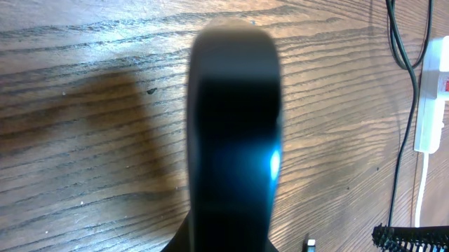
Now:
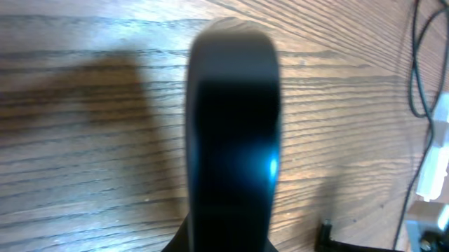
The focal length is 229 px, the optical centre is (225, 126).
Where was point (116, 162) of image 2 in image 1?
[30, 167]
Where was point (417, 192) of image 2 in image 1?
[415, 149]
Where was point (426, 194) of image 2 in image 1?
[425, 149]
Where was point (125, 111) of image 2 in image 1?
[27, 106]
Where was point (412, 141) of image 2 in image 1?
[402, 96]
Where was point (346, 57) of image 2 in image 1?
[308, 11]
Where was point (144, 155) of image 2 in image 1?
[67, 153]
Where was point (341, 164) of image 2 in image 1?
[322, 131]
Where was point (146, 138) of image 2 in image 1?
[65, 134]
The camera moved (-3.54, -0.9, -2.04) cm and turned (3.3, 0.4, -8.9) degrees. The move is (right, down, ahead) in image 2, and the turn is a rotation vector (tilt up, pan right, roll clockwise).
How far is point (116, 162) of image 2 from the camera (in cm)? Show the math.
Match in image 1: (30, 167)
Lens distortion: small
Corrected for the turn = (30, 167) rotated by (-3.3, -0.4, 8.9) degrees = (21, 150)
Parallax in x = 21 − 116 = -95 px
Pixels from centre = 21 − 225 = -204 px
Depth = (focal length × move right − pixels from centre × move ahead) ÷ parallax = (229 × (-3.54) − (-204) × (-2.04)) ÷ (-95) = (-810.66 − 416.16) ÷ (-95) = -1226.82 ÷ (-95) = 12.9 cm
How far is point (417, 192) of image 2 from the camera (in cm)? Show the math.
Match in image 1: (415, 149)
Lens distortion: small
Corrected for the turn = (415, 149) rotated by (-3.3, -0.4, 8.9) degrees = (408, 191)
Parallax in x = 408 − 417 = -9 px, too small to triangulate
Depth by eye ≈ 45.0 cm
